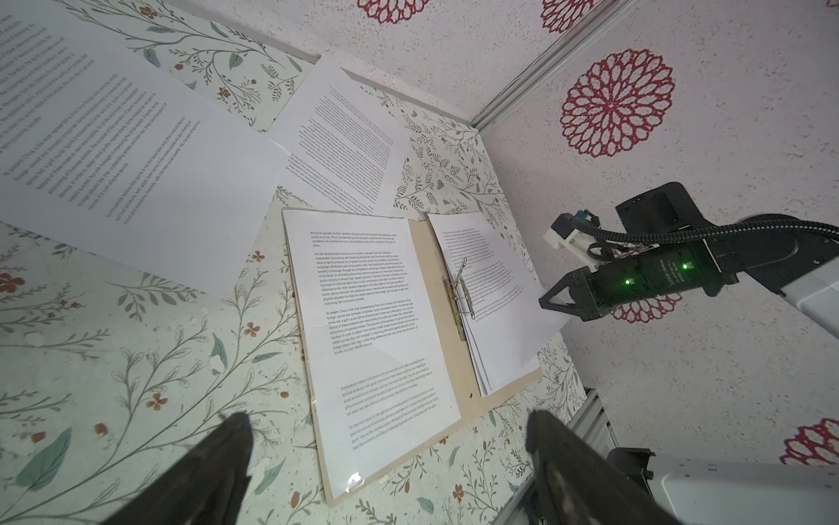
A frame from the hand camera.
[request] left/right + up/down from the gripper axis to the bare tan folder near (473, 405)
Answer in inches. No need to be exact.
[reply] You'd move 5 in right and 12 in down.
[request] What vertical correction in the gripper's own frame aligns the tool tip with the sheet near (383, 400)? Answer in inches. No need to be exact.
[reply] It's 8 in down in the gripper's frame.
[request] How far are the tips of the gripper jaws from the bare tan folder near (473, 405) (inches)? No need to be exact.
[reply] I'd put it at 16 in.
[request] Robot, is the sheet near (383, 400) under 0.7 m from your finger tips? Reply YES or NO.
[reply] YES
